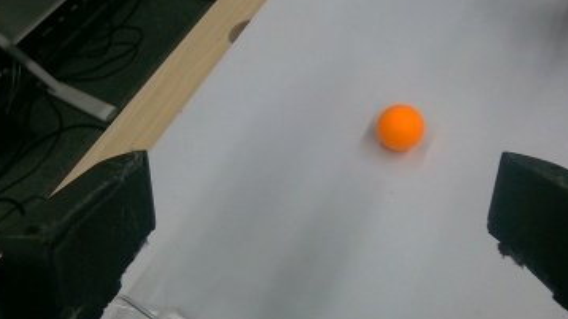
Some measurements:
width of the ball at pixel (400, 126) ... 4 centimeters.
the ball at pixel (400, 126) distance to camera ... 29 centimeters.
